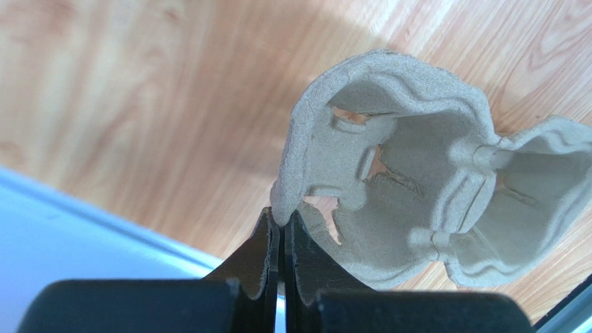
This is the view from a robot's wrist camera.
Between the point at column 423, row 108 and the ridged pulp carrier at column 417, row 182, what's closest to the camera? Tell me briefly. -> The point at column 423, row 108, I think.
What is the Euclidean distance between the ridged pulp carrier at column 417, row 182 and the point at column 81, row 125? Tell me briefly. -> Approximately 20.3 centimetres.
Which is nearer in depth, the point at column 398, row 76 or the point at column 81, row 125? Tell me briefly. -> Closer: the point at column 398, row 76
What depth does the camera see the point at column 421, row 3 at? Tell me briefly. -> Close to 19.7 centimetres.
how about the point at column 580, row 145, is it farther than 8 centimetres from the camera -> yes
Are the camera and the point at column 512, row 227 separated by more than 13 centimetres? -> yes
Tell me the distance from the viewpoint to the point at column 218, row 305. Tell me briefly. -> Around 3.1 centimetres.
